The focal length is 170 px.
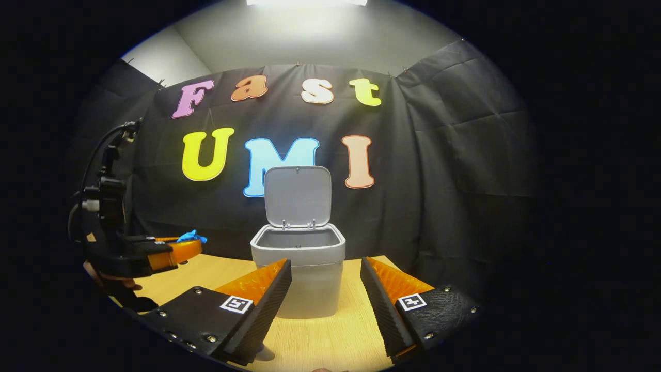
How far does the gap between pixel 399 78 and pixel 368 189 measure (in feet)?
3.19

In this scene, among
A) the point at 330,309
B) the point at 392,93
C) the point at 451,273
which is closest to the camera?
the point at 330,309

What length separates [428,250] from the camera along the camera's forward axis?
28.53 inches

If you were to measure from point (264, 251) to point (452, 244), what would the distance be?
841mm

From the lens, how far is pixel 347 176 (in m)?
0.78

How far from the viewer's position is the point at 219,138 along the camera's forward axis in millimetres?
625

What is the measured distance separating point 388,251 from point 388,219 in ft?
0.70

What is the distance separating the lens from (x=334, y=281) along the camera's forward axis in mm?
309

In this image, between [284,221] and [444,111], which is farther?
[444,111]

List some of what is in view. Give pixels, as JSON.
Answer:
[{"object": "bin", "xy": [298, 248]}]

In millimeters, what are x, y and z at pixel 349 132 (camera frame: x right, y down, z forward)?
(109, -334, 782)

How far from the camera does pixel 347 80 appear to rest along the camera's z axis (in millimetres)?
790

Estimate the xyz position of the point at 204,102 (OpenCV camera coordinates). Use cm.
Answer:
(-69.0, -55.7, 58.0)

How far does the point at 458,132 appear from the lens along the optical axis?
0.56 metres

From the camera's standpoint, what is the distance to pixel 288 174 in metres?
0.45

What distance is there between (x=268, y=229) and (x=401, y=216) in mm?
680

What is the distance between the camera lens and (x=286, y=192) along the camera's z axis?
458 millimetres

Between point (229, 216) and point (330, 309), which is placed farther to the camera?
point (229, 216)
